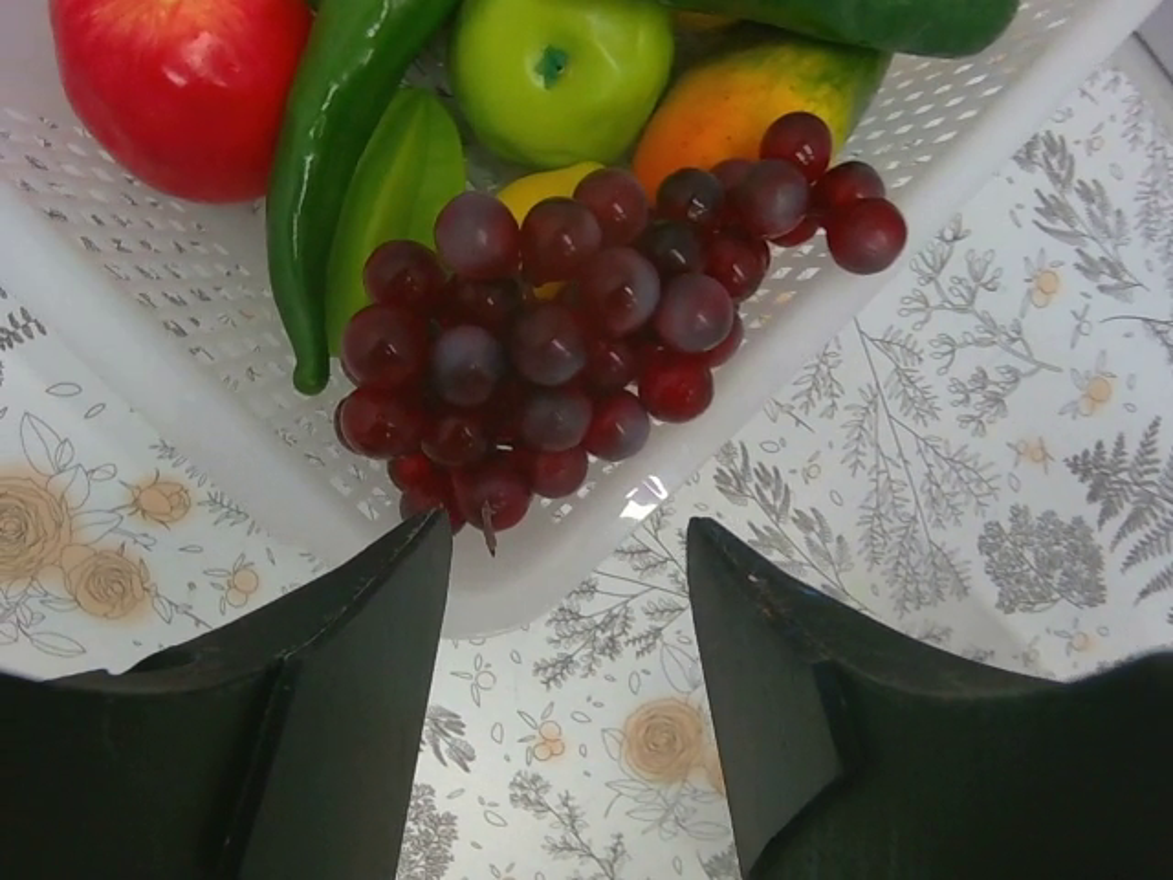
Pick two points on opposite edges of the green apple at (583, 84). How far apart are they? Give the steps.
Real size ≈ 6.8 cm
Opposite edges: (453, 84), (664, 84)
Size in pixels = 664 - 453 = 211 px
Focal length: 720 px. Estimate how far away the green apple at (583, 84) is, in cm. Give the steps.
Distance = focal length · real size / size in pixels = 720 · 6.8 / 211 = 23.2 cm
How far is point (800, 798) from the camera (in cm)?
7.8
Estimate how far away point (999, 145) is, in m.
0.209
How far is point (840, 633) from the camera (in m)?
0.086
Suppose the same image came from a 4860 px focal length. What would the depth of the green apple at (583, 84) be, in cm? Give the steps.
Distance = focal length · real size / size in pixels = 4860 · 6.8 / 211 = 156.6 cm
